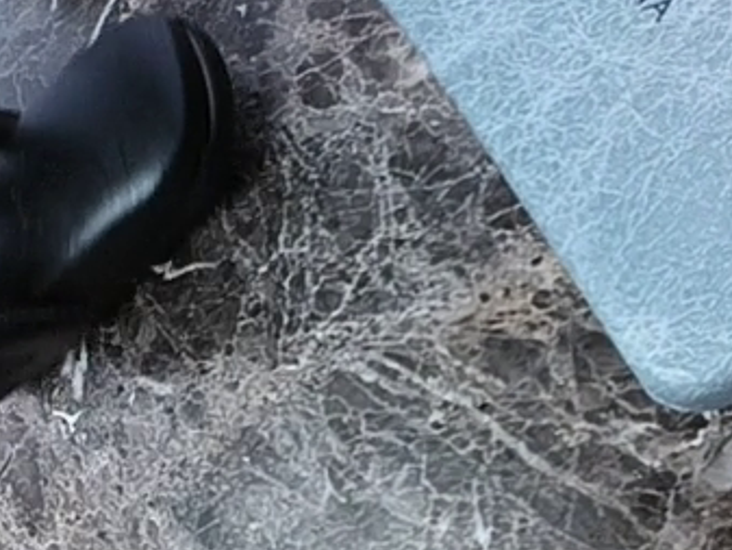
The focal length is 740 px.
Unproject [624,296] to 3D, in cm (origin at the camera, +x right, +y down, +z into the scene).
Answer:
(3.3, 0.2, 9.1)

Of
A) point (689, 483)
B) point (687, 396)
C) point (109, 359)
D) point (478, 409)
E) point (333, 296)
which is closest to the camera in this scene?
point (687, 396)

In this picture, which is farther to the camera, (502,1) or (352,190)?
(352,190)

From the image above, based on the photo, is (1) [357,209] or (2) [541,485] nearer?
(2) [541,485]

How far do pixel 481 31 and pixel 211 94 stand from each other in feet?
0.270

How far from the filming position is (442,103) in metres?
0.160

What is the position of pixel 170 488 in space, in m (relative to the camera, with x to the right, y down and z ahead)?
(-0.053, 0.056, 0.188)

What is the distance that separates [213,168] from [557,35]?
0.102 m

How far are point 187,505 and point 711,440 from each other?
0.130m

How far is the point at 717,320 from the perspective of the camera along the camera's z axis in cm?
8.4

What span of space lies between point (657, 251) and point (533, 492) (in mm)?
58

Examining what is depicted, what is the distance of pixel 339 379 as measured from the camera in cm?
16.1

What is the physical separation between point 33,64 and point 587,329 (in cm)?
27.3

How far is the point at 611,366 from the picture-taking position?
0.125 meters

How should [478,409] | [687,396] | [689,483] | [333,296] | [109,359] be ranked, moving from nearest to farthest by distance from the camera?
[687,396] → [689,483] → [478,409] → [333,296] → [109,359]

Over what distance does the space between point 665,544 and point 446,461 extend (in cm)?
4.6

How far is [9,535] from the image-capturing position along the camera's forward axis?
0.787 ft

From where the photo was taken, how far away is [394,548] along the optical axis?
0.471 feet

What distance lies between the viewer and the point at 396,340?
0.154 meters

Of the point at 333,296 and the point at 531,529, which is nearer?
the point at 531,529

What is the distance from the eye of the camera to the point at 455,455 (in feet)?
0.458

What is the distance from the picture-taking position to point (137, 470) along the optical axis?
0.198 m

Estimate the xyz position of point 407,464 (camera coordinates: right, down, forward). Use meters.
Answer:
(0.008, 0.038, 0.146)
